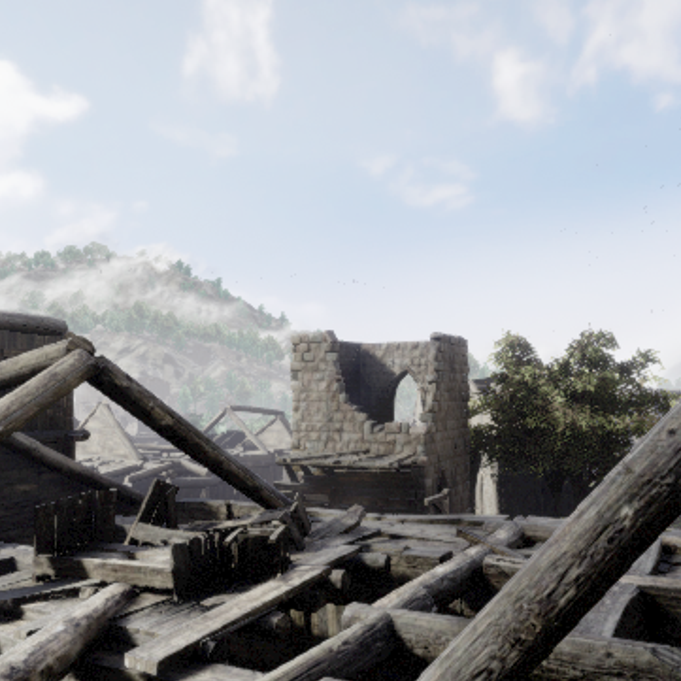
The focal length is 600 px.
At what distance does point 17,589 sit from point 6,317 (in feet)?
33.4

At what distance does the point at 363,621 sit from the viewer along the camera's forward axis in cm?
566

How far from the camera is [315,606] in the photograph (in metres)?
6.43

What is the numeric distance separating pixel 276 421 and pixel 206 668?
4258cm

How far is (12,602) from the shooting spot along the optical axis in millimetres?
6672

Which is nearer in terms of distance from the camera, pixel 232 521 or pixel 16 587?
pixel 16 587

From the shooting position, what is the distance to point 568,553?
139 inches

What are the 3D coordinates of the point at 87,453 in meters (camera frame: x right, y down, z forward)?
(-14.75, 6.80, 37.25)

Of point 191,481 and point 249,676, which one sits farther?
point 191,481

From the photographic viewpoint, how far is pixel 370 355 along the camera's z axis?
30565 millimetres

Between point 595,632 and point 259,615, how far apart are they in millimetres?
3063

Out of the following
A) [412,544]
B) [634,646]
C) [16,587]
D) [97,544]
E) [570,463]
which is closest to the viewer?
[634,646]

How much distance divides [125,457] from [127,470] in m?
1.76

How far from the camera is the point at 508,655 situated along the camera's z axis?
3443mm

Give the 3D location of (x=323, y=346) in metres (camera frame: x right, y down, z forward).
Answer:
(-0.59, 0.29, 25.47)

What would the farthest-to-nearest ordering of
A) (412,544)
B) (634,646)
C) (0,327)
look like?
(0,327)
(412,544)
(634,646)

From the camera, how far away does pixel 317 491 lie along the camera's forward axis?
23872mm

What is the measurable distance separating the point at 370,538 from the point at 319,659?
4257 millimetres

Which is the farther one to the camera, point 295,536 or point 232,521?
point 232,521

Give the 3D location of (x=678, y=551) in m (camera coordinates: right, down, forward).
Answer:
(4.69, 2.94, 7.88)

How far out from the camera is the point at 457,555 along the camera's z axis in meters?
7.85

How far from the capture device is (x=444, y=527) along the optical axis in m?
10.3

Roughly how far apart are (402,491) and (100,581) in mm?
16202
